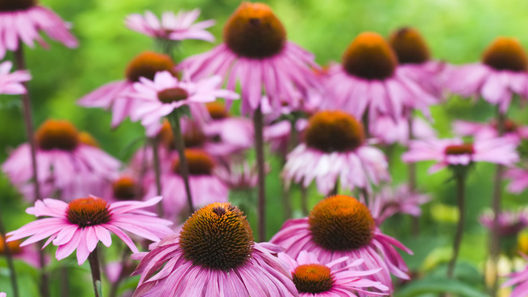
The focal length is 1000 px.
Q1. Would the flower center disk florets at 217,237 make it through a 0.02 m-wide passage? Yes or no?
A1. no

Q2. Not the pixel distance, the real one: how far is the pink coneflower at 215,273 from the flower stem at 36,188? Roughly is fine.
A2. 0.26 m

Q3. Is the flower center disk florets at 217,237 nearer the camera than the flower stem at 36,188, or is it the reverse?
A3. the flower center disk florets

